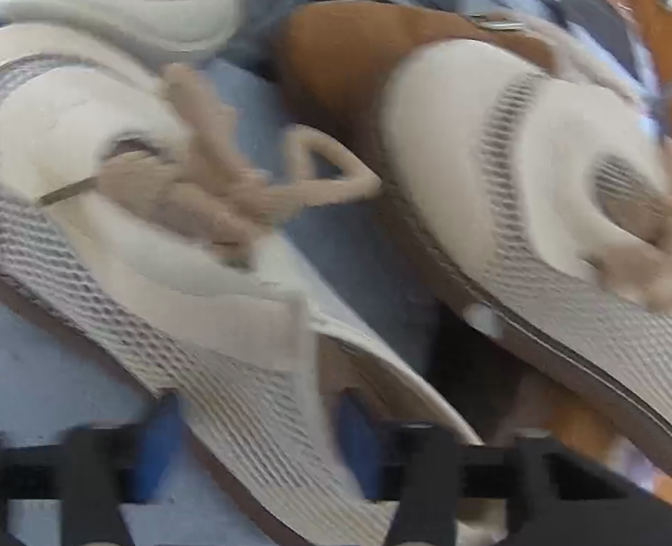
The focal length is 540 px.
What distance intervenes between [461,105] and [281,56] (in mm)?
106

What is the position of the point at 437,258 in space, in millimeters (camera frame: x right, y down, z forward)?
(39, -6, 206)

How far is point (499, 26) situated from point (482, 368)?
19.0cm

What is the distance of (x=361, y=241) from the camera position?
27.5cm

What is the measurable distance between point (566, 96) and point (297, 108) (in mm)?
135

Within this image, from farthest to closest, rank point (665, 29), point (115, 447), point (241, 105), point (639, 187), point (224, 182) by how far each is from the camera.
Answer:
point (665, 29) → point (241, 105) → point (639, 187) → point (224, 182) → point (115, 447)

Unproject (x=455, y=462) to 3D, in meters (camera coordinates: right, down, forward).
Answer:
(0.022, 0.032, 0.088)

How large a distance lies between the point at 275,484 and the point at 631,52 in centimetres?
64.9

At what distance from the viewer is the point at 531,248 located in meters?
0.189

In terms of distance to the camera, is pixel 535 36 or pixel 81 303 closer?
pixel 81 303

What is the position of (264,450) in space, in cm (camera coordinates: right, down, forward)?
(-2.0, 5.1, 14.8)

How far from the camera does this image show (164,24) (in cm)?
19.7

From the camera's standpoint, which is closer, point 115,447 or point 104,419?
point 115,447

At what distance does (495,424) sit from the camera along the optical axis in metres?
0.232

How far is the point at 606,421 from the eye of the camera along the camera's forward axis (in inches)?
9.09

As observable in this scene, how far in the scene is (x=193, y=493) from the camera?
19.9 cm

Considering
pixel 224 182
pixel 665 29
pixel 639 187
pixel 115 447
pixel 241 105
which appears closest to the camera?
pixel 115 447

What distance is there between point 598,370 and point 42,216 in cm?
21.2

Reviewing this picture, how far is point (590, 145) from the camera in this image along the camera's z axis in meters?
0.189

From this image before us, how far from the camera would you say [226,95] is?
25.2cm

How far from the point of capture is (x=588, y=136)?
0.190 metres

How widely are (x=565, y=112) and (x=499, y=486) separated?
6.10 inches

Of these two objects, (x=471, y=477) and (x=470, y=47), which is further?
(x=470, y=47)
